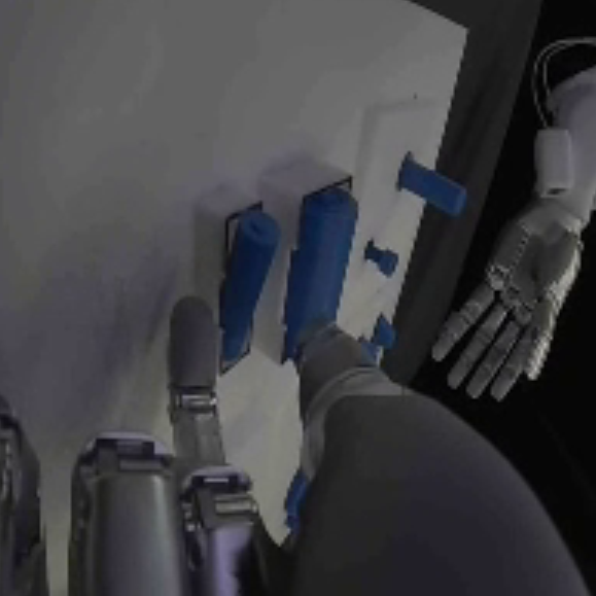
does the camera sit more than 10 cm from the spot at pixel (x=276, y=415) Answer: yes
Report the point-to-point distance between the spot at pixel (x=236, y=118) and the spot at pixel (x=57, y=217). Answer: ~6.7 cm
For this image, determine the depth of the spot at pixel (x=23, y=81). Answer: ~7.8 cm
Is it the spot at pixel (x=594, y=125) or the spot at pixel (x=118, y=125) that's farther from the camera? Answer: the spot at pixel (x=594, y=125)
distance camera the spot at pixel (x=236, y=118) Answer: ~13.9 cm
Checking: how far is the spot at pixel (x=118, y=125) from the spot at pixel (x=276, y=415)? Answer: ~18.2 cm
